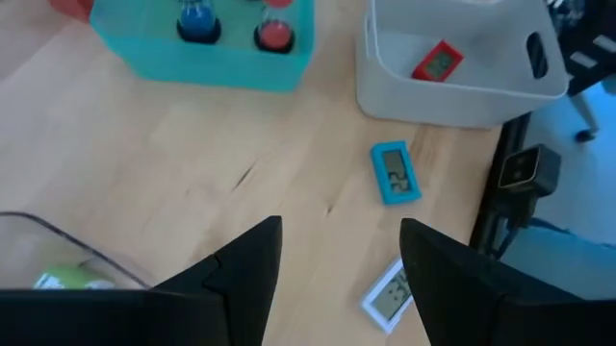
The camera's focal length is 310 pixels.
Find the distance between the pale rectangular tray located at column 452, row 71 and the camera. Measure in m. 0.37
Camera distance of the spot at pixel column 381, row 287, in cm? 28
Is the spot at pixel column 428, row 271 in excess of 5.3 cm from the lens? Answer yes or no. yes
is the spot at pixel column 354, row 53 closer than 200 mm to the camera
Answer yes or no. no
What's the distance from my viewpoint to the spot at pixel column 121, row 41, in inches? 10
